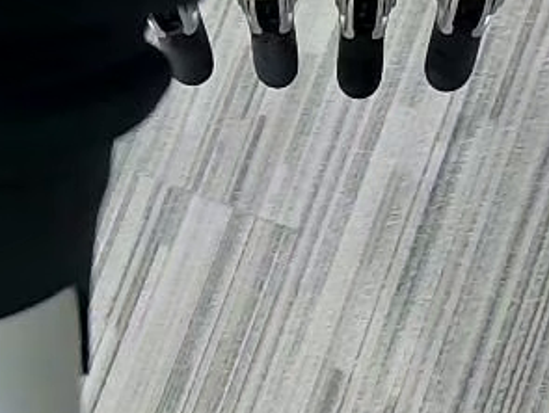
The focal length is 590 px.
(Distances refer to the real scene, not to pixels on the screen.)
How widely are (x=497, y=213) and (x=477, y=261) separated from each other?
0.170 feet

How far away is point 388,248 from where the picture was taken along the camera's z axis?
61.6cm

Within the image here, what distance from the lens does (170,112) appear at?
2.671ft

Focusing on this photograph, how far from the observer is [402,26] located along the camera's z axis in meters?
0.655

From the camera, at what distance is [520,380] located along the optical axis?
52.9 centimetres

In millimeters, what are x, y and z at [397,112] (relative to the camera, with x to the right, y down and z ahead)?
(136, -104, 639)

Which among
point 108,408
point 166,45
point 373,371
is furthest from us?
point 108,408

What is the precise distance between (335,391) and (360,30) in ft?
1.684

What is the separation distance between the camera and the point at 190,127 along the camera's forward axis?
79.0 centimetres

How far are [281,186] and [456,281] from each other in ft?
0.773

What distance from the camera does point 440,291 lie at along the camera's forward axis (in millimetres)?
580

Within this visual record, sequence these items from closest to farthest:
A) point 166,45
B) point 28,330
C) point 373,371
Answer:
point 28,330 < point 166,45 < point 373,371

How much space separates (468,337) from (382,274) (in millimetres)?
108

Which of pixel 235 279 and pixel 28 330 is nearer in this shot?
pixel 28 330

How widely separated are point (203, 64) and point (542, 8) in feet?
1.669

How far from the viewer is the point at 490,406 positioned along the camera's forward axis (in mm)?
538

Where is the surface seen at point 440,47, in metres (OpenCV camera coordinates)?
(0.047, -0.045, 0.164)

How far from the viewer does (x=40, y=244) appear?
0.062 m

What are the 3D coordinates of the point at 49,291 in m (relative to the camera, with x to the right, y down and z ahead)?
(-0.024, 0.009, 0.065)

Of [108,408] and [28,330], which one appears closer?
[28,330]

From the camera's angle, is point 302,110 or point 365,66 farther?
point 302,110

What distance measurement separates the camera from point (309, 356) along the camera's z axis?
25.25 inches

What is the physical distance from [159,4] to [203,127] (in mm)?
722
